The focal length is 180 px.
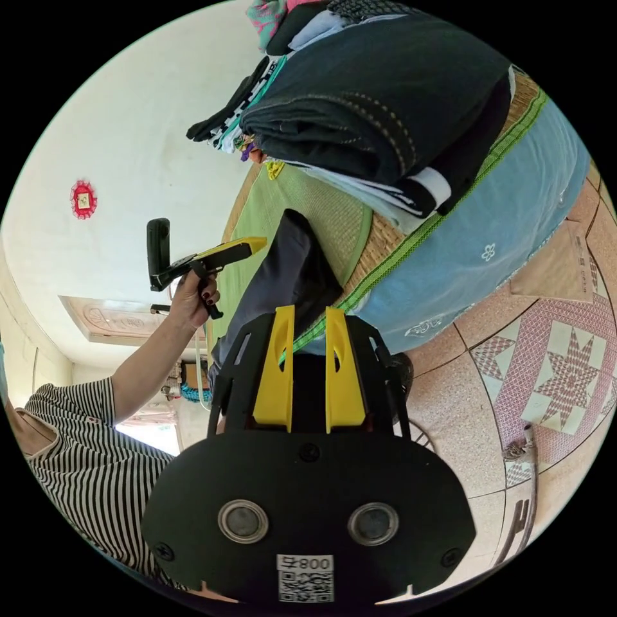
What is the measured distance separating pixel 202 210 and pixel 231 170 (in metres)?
0.345

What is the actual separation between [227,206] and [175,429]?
372.4 cm

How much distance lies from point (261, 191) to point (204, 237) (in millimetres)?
817

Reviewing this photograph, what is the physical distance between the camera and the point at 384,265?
199mm

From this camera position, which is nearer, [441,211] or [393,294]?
[441,211]

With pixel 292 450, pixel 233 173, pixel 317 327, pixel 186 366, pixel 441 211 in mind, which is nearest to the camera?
pixel 292 450

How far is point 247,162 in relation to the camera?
0.828m

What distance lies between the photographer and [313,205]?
12.89 inches

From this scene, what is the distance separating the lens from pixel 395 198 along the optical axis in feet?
0.407

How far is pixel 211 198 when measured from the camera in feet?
3.093

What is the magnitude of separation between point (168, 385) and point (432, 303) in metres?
3.267

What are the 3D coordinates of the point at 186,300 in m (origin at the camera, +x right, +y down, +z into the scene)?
(-0.211, -0.023, 0.261)

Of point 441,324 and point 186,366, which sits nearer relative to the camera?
point 441,324

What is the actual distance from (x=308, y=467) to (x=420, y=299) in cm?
26.0

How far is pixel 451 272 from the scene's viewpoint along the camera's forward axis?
0.629 ft

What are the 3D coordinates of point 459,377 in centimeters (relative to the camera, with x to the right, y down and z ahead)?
(61.2, 26.2, 57.2)

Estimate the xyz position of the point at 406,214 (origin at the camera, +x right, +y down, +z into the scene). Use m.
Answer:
(0.087, -0.091, 0.138)

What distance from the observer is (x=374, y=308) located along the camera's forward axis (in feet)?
0.806

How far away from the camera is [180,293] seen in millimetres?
257

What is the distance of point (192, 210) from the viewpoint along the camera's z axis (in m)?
0.955

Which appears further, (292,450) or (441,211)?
(441,211)

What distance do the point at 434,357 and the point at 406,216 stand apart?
0.739 metres

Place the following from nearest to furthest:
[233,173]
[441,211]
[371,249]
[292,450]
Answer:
[292,450], [441,211], [371,249], [233,173]
